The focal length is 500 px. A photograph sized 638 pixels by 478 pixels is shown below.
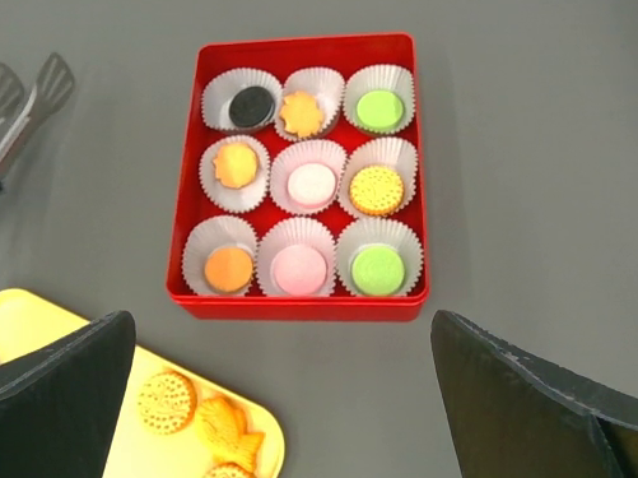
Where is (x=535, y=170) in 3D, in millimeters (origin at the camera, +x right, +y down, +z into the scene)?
(193, -61, 455)

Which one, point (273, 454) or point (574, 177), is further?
point (574, 177)

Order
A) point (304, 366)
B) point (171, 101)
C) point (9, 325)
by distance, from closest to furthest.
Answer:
1. point (304, 366)
2. point (9, 325)
3. point (171, 101)

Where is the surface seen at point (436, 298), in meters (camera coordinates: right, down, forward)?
(0.097, 0.050, 0.417)

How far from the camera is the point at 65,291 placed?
0.448 metres

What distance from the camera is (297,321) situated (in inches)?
16.53

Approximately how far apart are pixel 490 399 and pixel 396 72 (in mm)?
424

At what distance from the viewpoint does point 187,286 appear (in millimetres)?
418

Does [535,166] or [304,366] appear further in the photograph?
[535,166]

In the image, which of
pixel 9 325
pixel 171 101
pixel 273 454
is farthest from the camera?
pixel 171 101

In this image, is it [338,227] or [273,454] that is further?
[338,227]

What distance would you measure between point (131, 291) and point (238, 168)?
0.486ft

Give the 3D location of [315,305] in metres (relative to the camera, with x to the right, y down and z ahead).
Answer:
(-0.003, 0.050, 0.376)

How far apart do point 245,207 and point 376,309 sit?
15.8 cm

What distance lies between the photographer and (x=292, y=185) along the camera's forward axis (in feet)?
1.505

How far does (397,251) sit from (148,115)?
29.6cm

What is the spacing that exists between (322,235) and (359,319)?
0.252 feet

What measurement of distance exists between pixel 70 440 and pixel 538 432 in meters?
0.093

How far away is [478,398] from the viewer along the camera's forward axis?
113 millimetres

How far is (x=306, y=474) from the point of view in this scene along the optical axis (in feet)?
1.225

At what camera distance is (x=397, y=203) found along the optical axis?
0.440 meters

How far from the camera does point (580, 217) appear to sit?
0.434 metres

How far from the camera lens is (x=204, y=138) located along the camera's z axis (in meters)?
0.472
